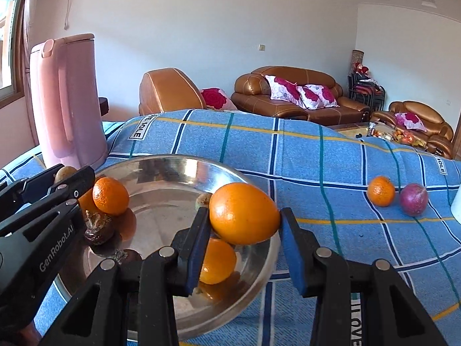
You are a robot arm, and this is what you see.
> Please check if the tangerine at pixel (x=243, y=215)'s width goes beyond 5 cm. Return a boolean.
false
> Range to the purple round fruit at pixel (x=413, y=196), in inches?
8.5 in or so.
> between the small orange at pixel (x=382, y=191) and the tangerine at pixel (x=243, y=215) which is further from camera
The small orange is deeper.
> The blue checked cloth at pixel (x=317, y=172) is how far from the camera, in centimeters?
I'd estimate 30.1 cm.
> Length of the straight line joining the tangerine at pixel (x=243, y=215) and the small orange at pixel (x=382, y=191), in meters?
Roughly 0.246 m in a straight line.
